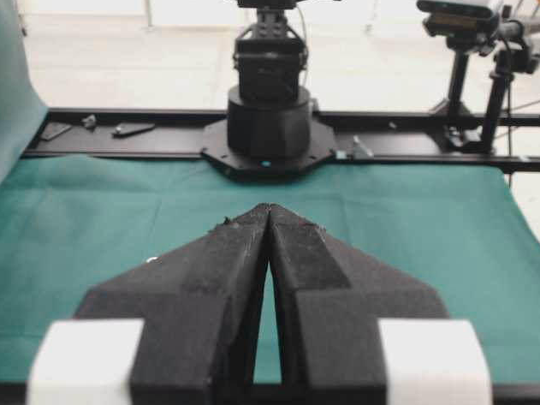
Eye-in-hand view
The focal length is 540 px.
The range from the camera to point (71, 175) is 65.8 cm.
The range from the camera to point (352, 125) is 85.1 cm.
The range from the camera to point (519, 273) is 57.1 cm.
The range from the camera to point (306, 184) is 67.8 cm.
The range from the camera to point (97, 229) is 57.6 cm.
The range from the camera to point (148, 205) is 62.1 cm.
